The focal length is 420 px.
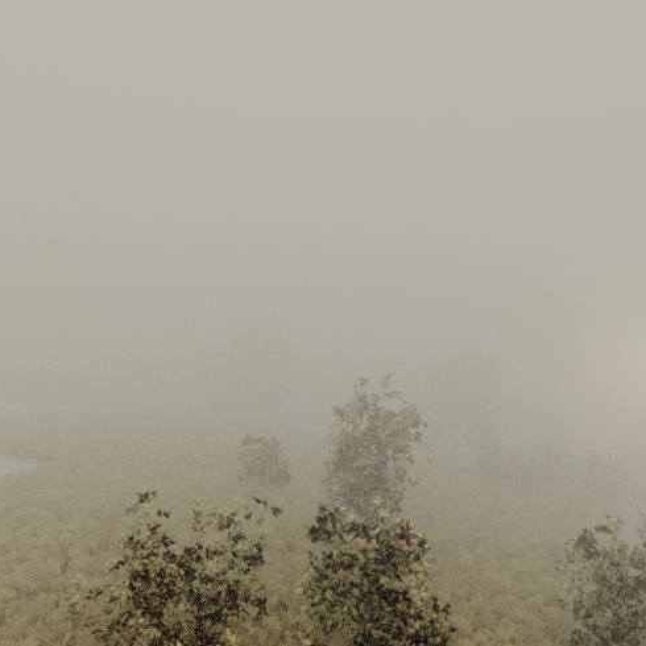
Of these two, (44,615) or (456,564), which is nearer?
(44,615)

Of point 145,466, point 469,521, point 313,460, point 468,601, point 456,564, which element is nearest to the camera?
point 468,601

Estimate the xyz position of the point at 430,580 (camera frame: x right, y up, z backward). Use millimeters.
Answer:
(3829, -9235, -14714)

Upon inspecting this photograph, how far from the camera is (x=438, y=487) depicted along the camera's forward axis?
3142 cm

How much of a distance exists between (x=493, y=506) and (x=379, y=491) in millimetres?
14654

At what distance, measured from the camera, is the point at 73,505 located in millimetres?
16865

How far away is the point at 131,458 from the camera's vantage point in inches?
1013

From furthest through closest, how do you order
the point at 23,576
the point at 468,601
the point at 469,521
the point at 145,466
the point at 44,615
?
the point at 145,466, the point at 469,521, the point at 468,601, the point at 23,576, the point at 44,615

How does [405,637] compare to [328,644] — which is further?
[328,644]

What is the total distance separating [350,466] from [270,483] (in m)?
8.73

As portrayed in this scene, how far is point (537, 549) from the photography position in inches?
764

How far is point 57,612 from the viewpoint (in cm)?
940

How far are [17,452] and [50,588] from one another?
1872cm

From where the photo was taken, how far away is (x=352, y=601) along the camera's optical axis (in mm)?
9332

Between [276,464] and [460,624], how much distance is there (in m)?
14.8

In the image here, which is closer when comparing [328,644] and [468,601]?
[328,644]
